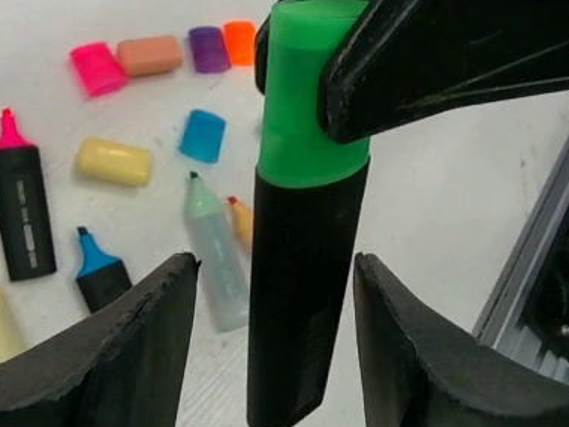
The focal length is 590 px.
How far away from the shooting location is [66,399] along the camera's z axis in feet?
0.227

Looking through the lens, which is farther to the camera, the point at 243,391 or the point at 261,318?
the point at 243,391

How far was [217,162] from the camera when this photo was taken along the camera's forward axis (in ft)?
1.310

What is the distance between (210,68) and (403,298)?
0.331m

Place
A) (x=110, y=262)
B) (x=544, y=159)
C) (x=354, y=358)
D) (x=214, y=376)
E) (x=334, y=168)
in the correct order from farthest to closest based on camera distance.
(x=544, y=159) > (x=354, y=358) > (x=214, y=376) > (x=110, y=262) > (x=334, y=168)

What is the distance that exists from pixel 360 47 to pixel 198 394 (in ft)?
0.972

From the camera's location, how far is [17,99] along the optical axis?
35.1 centimetres

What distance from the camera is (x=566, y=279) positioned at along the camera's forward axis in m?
0.497

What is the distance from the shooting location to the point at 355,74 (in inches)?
3.75

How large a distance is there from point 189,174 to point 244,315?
3.86 inches

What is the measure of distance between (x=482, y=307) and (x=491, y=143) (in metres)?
0.158

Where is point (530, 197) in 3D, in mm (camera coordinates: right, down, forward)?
(231, -15, 537)

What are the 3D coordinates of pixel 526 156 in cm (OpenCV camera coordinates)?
(23.4, -5.5, 54.9)

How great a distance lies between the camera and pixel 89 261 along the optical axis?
1.092 ft

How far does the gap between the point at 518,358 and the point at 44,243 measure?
0.362 meters

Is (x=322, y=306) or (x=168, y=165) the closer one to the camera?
(x=322, y=306)

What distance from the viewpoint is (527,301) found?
1.589 ft

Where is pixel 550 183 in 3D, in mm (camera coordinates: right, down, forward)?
(258, -29, 553)

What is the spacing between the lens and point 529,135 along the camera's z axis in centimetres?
56.1

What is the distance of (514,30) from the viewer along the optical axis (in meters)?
0.111

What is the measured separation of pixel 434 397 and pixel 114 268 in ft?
0.956

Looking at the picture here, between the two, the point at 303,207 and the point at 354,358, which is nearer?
the point at 303,207

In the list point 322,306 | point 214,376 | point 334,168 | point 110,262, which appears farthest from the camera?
point 214,376
